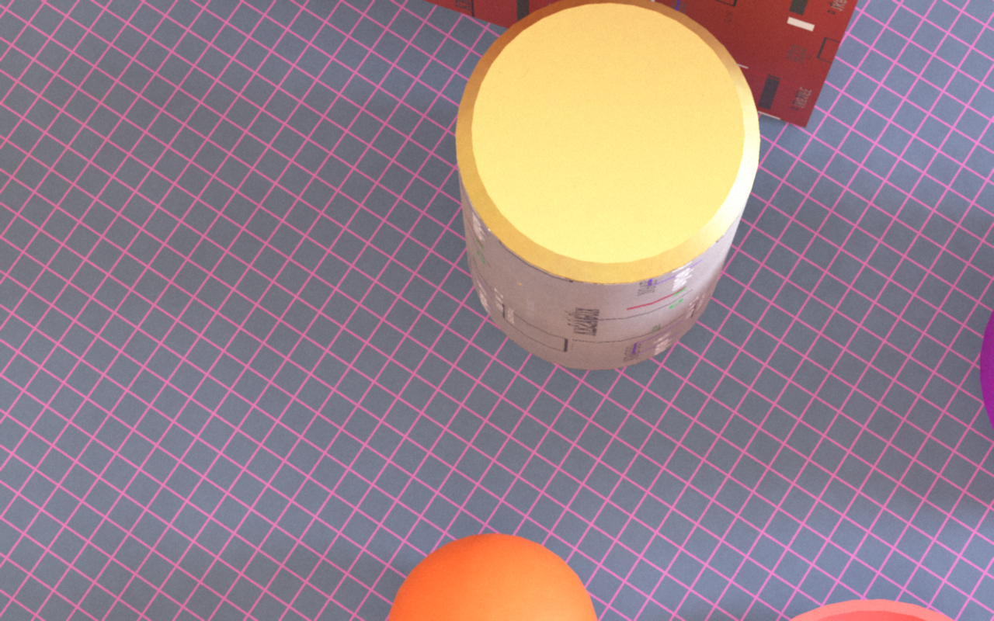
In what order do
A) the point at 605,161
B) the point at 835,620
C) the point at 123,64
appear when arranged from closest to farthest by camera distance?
1. the point at 605,161
2. the point at 835,620
3. the point at 123,64

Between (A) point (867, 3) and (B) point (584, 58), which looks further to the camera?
(A) point (867, 3)

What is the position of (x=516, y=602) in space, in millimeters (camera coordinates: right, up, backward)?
(5, -75, -527)

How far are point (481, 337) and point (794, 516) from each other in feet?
0.339

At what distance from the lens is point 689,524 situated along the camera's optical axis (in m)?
0.587

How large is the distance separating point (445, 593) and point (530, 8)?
17.6cm

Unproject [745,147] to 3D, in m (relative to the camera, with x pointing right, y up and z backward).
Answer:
(0.060, 0.039, -0.498)

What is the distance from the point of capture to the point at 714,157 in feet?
1.629

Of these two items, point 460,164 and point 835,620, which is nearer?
point 460,164

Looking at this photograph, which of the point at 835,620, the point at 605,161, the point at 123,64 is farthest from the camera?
the point at 123,64

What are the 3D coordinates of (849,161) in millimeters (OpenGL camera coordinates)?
(104, 44, -611)

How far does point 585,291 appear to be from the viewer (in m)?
0.503

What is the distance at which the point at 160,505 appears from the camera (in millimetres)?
590

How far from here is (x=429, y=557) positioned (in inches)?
21.53

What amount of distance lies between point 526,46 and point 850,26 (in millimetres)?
155

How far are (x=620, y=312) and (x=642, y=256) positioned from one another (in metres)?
0.035

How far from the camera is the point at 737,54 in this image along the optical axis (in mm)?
577

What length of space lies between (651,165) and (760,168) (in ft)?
0.399

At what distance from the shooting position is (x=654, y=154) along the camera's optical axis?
0.497m

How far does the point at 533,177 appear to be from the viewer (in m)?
0.496

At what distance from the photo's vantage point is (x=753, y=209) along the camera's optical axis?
60.8cm

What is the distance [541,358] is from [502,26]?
10.3 cm

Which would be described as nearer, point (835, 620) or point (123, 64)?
point (835, 620)
